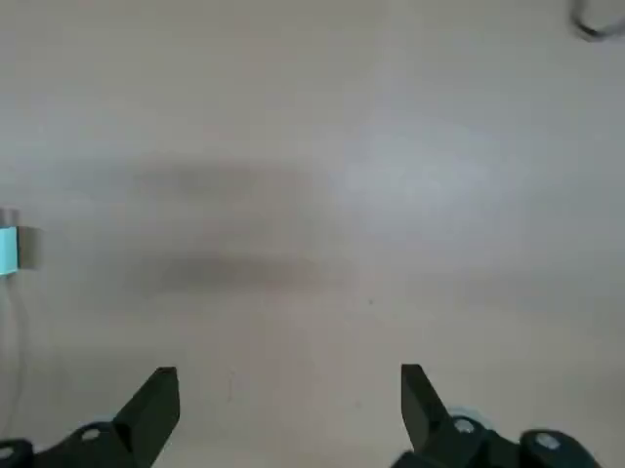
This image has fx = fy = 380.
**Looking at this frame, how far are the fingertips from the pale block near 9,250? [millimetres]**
329 mm

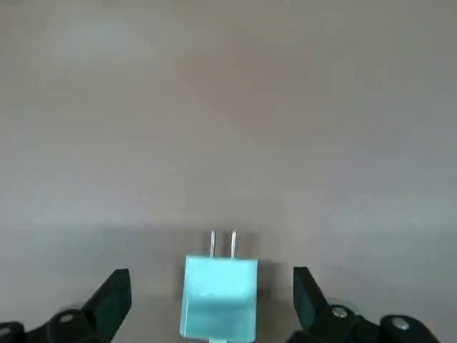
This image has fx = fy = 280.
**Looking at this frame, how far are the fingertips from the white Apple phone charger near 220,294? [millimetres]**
14 mm

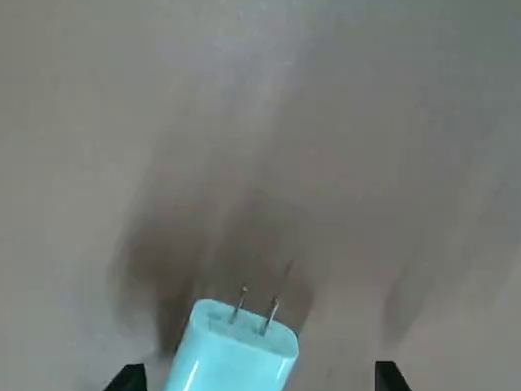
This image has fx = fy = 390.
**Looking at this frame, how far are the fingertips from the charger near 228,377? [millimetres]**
22 mm

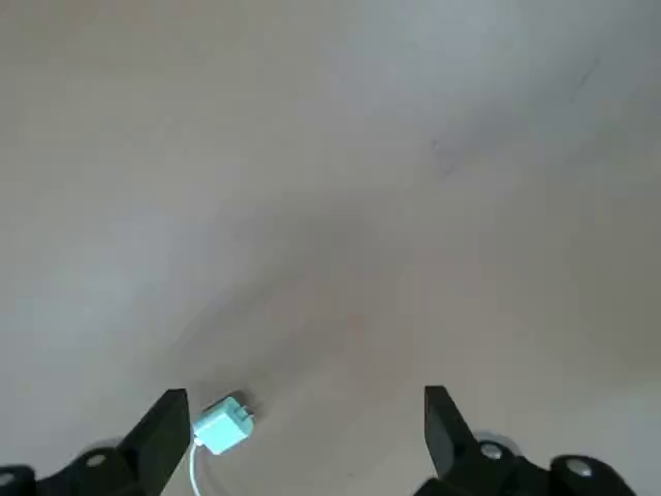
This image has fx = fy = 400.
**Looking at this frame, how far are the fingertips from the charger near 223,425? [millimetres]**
288 mm

